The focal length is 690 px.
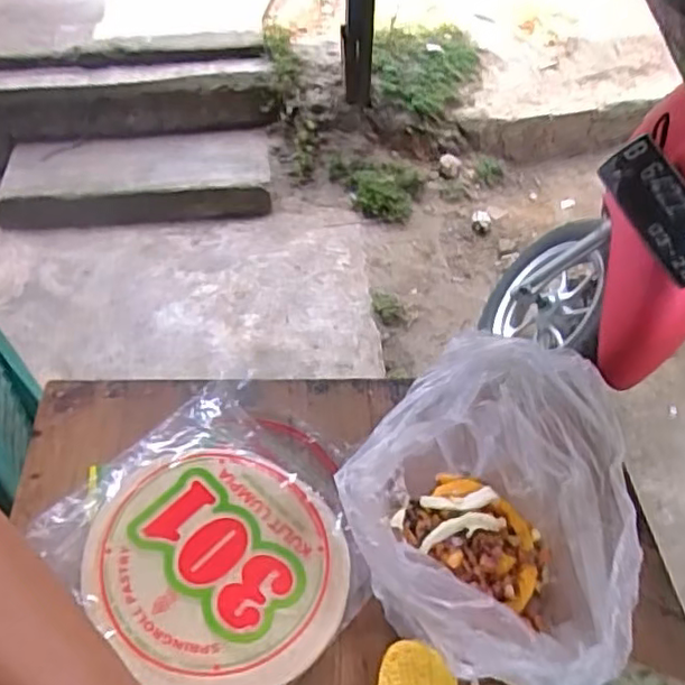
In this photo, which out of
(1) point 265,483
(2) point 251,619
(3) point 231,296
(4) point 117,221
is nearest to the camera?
(2) point 251,619

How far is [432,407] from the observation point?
21.65 inches

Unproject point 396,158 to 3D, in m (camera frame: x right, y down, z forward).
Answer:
(0.205, -0.702, 2.608)

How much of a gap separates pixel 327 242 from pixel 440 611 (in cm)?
192.9

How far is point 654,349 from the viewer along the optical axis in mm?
1517

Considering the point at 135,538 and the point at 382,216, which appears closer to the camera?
the point at 135,538

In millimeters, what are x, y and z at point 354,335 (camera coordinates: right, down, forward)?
(34, -21, 1966)

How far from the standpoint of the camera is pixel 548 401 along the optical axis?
561 millimetres

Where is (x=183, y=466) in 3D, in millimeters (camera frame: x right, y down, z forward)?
(-156, 121, 679)

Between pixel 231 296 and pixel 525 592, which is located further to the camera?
pixel 231 296

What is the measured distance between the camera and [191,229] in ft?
7.478

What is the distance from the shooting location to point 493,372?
54.6cm

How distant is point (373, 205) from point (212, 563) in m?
2.004

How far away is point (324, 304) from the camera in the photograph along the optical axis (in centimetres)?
214.3

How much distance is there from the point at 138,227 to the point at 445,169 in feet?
4.060

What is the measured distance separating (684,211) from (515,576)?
1.051 metres

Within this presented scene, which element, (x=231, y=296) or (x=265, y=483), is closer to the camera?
(x=265, y=483)

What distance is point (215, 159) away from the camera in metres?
2.466

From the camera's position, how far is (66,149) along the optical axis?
254.6 cm

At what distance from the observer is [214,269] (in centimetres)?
219.1

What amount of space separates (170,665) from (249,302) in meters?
1.602

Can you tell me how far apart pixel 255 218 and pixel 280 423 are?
1747 mm

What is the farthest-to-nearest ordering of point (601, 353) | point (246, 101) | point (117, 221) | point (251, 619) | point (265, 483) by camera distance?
point (246, 101)
point (117, 221)
point (601, 353)
point (265, 483)
point (251, 619)
